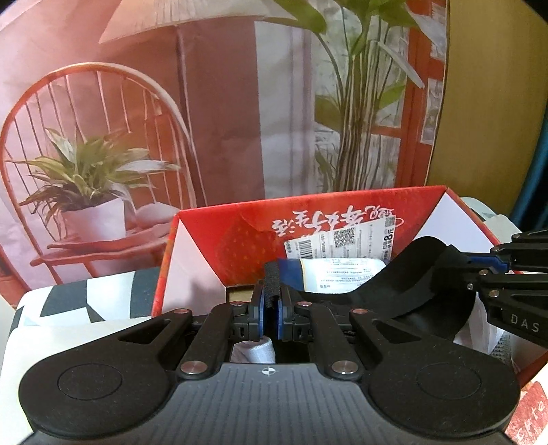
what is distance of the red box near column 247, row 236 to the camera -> 25 centimeters
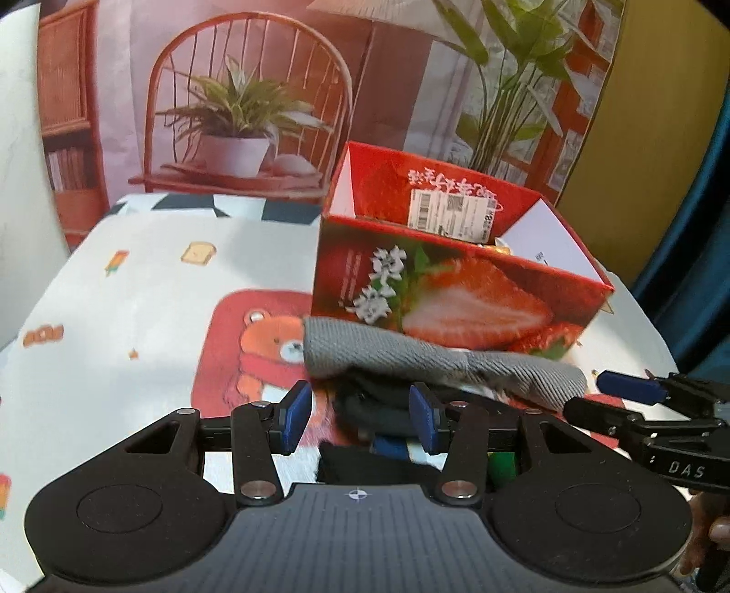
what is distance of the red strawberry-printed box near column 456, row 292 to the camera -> 30 centimeters
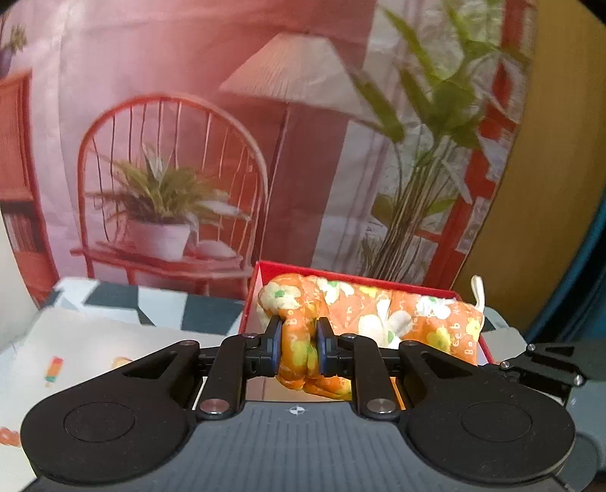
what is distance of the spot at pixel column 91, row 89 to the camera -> 35 centimeters
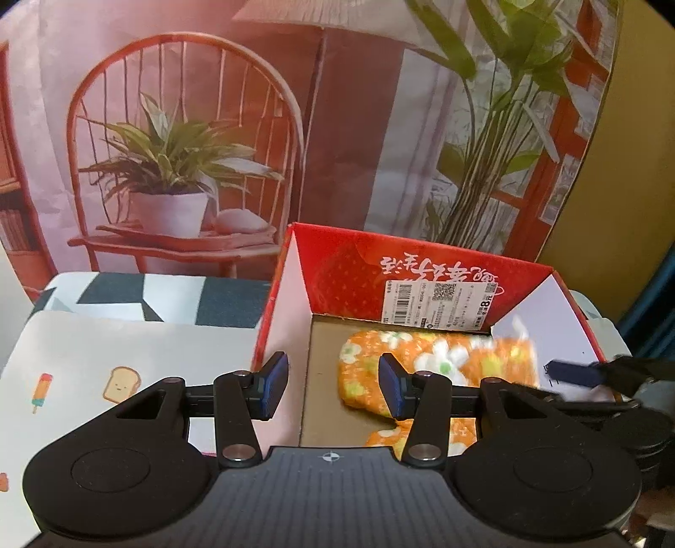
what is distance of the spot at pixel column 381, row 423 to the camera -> 27 centimeters
